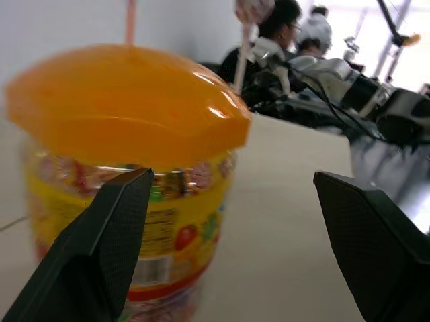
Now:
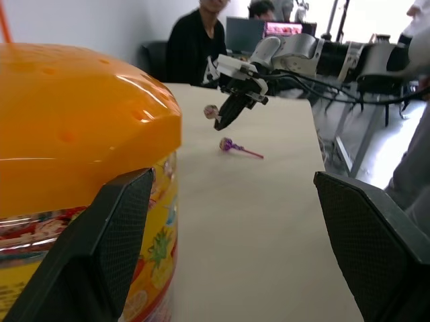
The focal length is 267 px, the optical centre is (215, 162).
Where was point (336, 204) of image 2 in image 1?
on the gripper
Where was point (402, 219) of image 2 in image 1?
on the gripper
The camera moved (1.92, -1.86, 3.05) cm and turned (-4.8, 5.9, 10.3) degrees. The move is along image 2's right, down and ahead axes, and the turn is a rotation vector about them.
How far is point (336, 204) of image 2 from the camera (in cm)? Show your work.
Match in image 1: it moves with the camera, so can't triangulate
Depth by eye ≈ 8.7 cm
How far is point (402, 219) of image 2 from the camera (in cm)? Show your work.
Match in image 1: it moves with the camera, so can't triangulate
Depth by eye ≈ 6.4 cm
